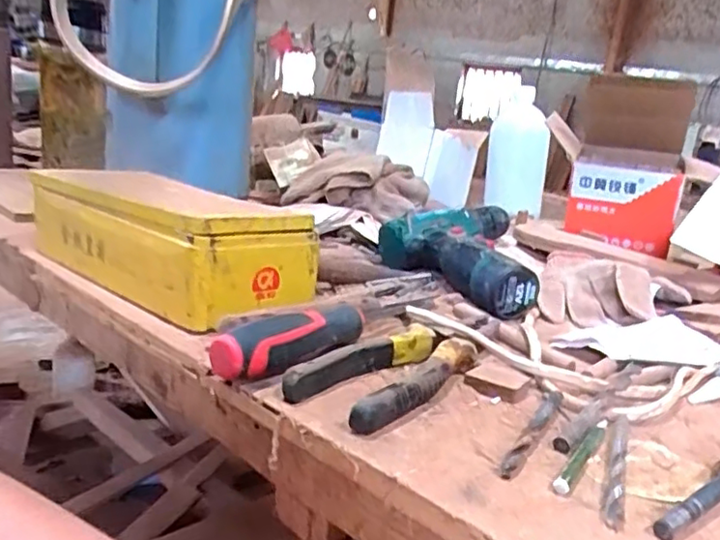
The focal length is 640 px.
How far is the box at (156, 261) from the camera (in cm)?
49.8
